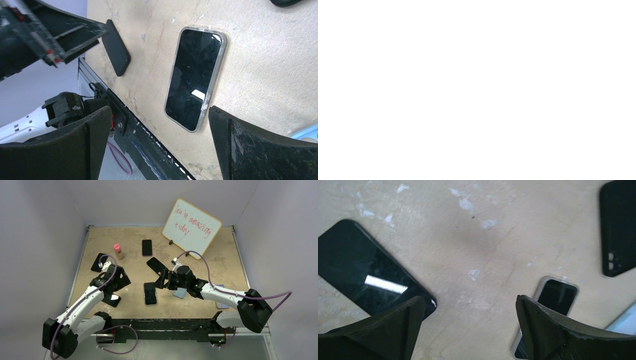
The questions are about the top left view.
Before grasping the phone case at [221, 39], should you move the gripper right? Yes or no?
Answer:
yes
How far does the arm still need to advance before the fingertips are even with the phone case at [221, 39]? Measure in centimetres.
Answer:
9.4cm forward.
